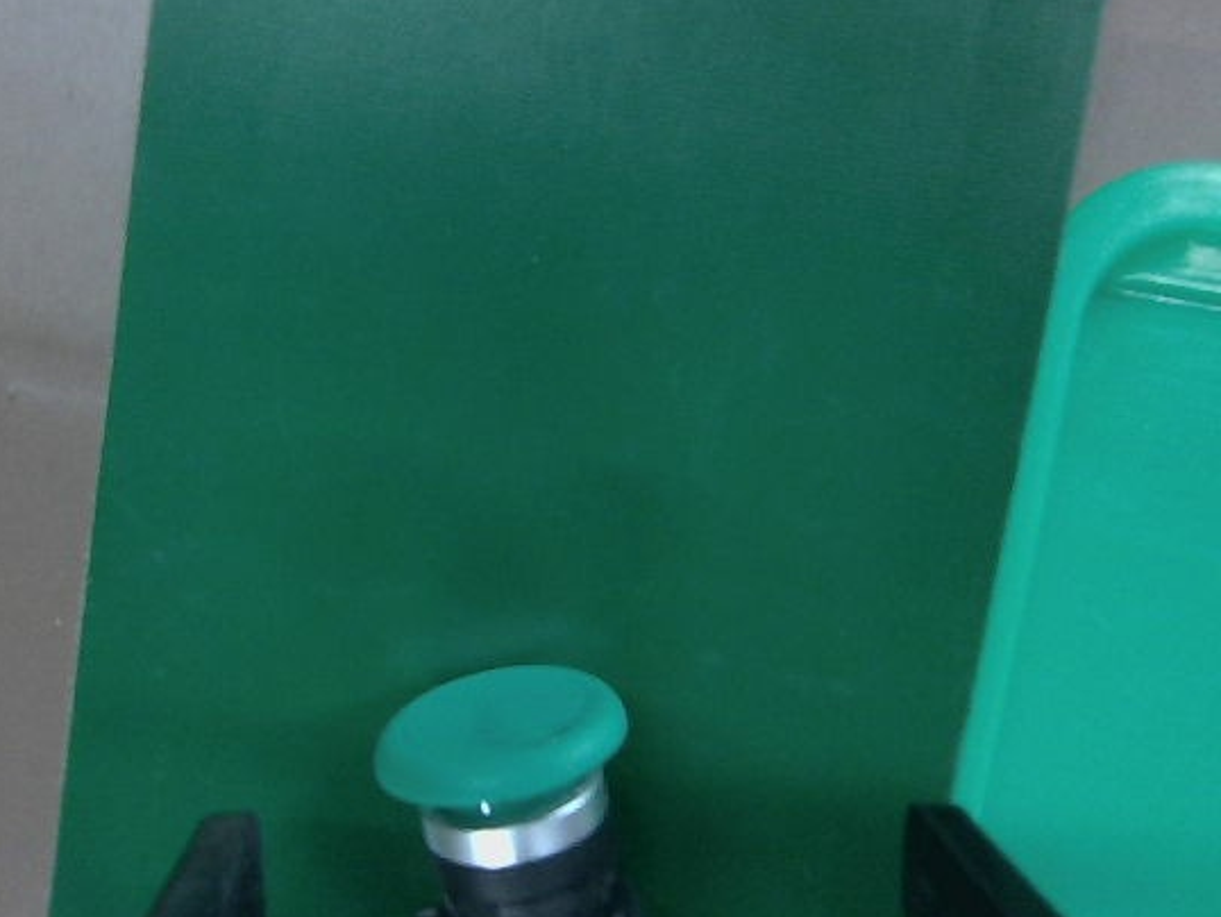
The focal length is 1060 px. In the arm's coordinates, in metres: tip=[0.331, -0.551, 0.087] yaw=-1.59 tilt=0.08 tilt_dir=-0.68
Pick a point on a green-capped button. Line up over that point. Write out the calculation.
Green-capped button: at (491, 743)
Spot straight below the gripper: (577, 834)
Error right in the image ~ -0.012 m
Error up in the image ~ 0.015 m
Image right, in the arm's axes = (cos(yaw), sin(yaw)) = (cos(-1.59), sin(-1.59)) = (-0.019, -1.000)
Image up, in the arm's axes = (-sin(yaw), cos(yaw)) = (1.000, -0.019)
Move = error right * image right + error up * image up = -0.012 * (-0.019, -1.000) + 0.015 * (1.000, -0.019) = (0.015, 0.012) m
Goal = tip + move = (0.331, -0.551) + (0.015, 0.012) = (0.346, -0.539) m
Length of the move = sqrt(0.015**2 + 0.012**2) = 0.019 m
Lined up already (within 0.02 m)? 0.019 < 0.02, so yes
